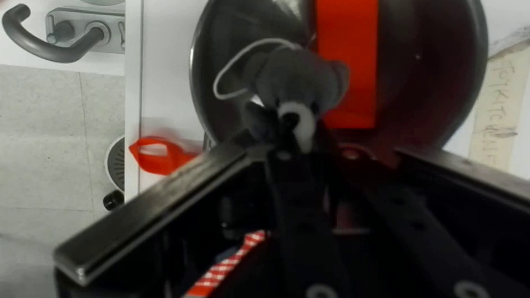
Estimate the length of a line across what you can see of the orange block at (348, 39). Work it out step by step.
Actual span ≈ 2.9 cm
Endpoints: (316, 39), (377, 39)
Span in the image = 377 - 316 = 61 px
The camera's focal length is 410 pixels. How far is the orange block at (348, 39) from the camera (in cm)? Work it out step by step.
Distance from the camera = focal length · actual span / span in the image = 410 · 2.9 / 61 = 19.5 cm
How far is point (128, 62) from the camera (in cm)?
23.0
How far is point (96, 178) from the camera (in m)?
1.268
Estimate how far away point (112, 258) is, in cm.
8.5
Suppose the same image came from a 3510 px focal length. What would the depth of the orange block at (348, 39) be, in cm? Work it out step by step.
Distance from the camera = focal length · actual span / span in the image = 3510 · 2.9 / 61 = 166.9 cm
